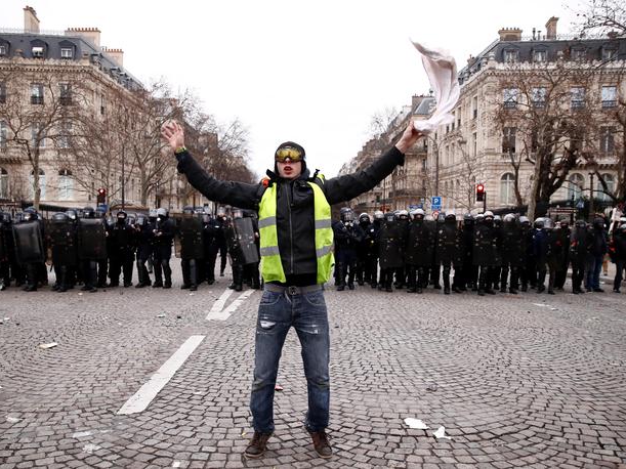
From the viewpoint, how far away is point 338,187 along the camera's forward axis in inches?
148

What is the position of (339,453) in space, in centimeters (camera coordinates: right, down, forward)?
(18, 151, 358)

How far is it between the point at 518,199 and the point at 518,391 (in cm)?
2749

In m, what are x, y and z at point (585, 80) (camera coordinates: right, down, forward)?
(11.54, -6.54, 22.33)

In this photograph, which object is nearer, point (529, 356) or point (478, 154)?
point (529, 356)

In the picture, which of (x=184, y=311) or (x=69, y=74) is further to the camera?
(x=69, y=74)

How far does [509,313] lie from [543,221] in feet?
17.1

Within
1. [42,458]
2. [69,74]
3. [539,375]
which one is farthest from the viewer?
[69,74]

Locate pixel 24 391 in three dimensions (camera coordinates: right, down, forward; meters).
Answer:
(-2.66, 1.45, 4.71)

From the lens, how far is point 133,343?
260 inches

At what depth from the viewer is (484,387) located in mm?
5105

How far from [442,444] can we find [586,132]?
2754cm

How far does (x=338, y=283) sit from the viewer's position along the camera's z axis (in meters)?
13.1

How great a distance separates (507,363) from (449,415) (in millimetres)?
2122

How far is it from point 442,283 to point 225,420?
1278 centimetres

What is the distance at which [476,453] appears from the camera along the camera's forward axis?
3637mm

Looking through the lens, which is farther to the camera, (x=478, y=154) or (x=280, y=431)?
(x=478, y=154)

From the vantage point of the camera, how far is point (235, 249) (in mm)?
12750

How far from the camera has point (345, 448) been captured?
12.0 ft

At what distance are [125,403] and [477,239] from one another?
10231 millimetres

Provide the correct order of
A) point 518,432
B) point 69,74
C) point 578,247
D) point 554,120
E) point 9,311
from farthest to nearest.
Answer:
1. point 69,74
2. point 554,120
3. point 578,247
4. point 9,311
5. point 518,432

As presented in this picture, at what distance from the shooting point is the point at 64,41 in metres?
53.3

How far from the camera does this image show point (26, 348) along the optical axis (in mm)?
6336
